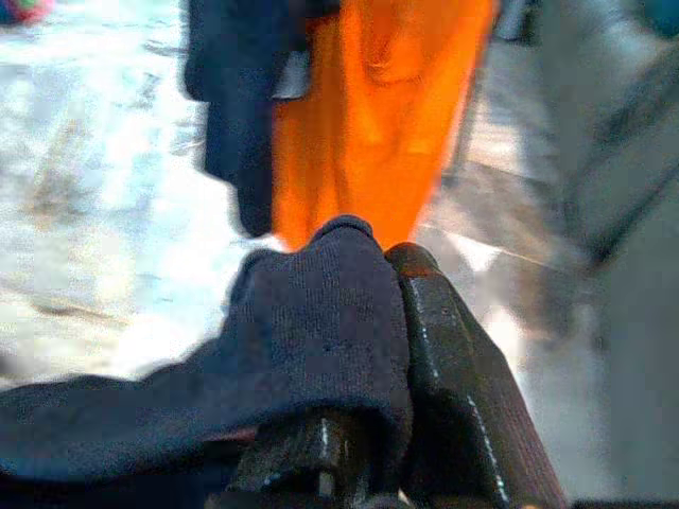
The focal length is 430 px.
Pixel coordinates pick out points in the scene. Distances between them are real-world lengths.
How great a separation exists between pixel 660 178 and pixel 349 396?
3.219 feet

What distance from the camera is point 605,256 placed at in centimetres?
94.8

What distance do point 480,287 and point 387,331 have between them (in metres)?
0.96

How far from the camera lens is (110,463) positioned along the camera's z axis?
8.2 cm

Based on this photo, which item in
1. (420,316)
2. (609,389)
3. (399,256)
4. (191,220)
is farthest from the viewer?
(191,220)

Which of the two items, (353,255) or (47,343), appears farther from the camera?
(47,343)

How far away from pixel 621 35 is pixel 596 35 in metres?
0.09

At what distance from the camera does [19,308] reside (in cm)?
87.5

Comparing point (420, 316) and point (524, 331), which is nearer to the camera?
point (420, 316)

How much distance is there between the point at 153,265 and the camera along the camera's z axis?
0.95 metres

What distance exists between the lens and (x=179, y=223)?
40.25 inches

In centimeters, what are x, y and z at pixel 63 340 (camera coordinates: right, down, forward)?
(-55.3, 17.9, 84.7)

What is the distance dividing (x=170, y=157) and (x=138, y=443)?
118.1 centimetres

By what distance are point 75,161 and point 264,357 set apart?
127.1 centimetres

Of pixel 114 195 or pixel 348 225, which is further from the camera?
pixel 114 195

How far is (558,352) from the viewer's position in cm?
89.6

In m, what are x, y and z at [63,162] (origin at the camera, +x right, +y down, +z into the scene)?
(-0.721, -0.228, 1.103)

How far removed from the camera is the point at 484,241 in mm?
1053

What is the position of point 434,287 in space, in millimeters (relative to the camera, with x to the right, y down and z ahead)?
(16, 6, 72)

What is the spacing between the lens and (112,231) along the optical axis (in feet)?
3.26

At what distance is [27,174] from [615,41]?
1424 millimetres

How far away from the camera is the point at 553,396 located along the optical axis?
2.780 feet

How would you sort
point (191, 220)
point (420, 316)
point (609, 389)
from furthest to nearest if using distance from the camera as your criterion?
point (191, 220) > point (609, 389) > point (420, 316)
